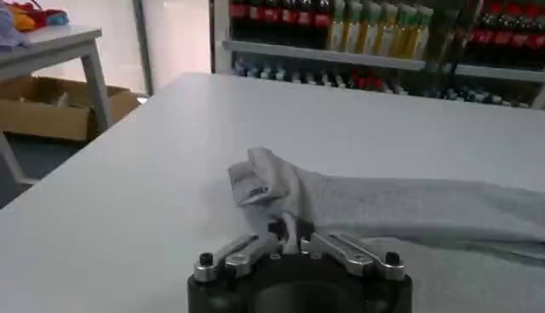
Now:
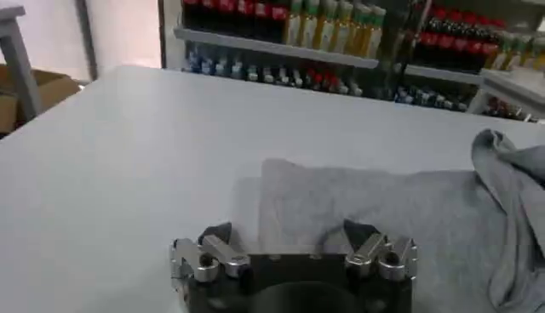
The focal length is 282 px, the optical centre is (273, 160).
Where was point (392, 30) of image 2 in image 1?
[441, 30]
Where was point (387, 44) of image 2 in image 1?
[434, 45]
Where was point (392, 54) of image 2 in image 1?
[441, 55]
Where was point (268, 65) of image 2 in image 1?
[311, 72]
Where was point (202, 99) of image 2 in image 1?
[257, 101]
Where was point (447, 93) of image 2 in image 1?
[504, 93]
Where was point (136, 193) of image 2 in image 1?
[211, 179]
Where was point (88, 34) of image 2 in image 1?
[145, 51]
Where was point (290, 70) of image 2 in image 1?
[332, 75]
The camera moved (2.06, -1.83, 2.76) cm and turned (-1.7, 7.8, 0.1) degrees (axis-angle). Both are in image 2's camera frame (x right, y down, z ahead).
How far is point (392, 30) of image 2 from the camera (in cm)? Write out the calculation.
Same point in image 1: (441, 30)
Lens distortion: small
Without the rotation = (441, 30) rotated by (1.7, -7.8, -0.1) degrees = (394, 29)
Disparity in x = 394 - 392 = 2 px, too small to triangulate
Depth by eye ≈ 116.5 cm
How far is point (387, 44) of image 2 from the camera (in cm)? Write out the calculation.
Same point in image 1: (434, 45)
Lens distortion: small
Without the rotation = (434, 45) rotated by (1.7, -7.8, -0.1) degrees = (388, 43)
Disparity in x = 388 - 387 = 1 px, too small to triangulate
Depth by eye ≈ 120.7 cm
